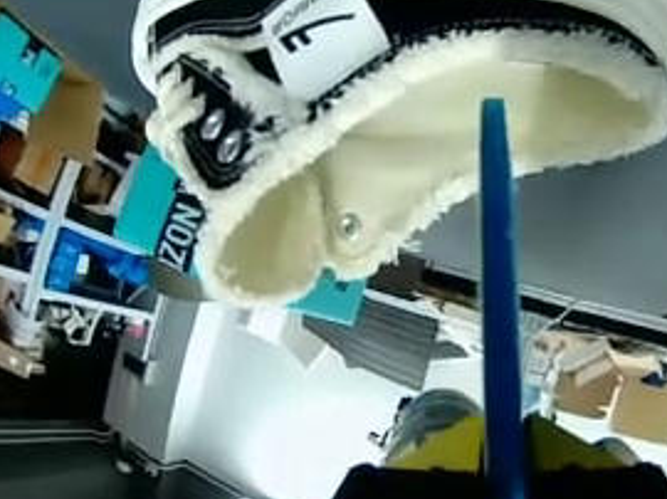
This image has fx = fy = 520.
Looking at this photo, is the spot at pixel (359, 255) or the spot at pixel (134, 218) farther from where the picture was taken?
=> The spot at pixel (134, 218)
Looking at this photo, what's the depth of the spot at pixel (327, 440)?
=> 3580 millimeters
camera to the spot at pixel (374, 406) longer than camera to the spot at pixel (396, 144)?
=> Yes
From where the camera is, is the spot at pixel (586, 45) the more distant one compared to the spot at pixel (186, 129)?
=> No
Any idea how far the spot at pixel (374, 406) is from the spot at pixel (396, 144)?
=> 3441 millimeters
Length of the straight line joining the spot at pixel (586, 45) and the spot at pixel (134, 218)?
=> 585 millimeters
Kindly provide the distance between the spot at pixel (186, 129) and the spot at pixel (327, 440).
=> 3675 millimeters
